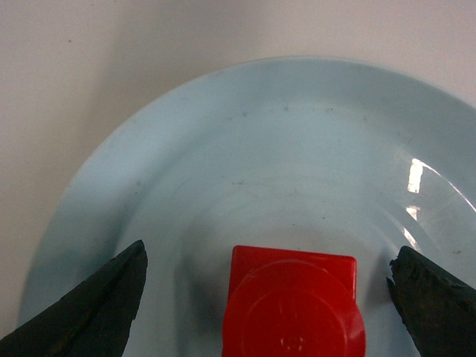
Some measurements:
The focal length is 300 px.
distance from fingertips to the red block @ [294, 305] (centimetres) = 3.3
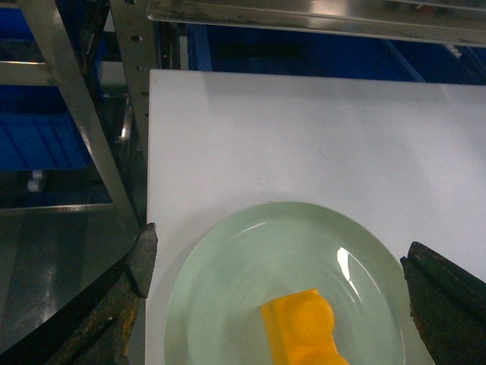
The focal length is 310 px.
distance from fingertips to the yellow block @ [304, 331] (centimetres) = 8.3
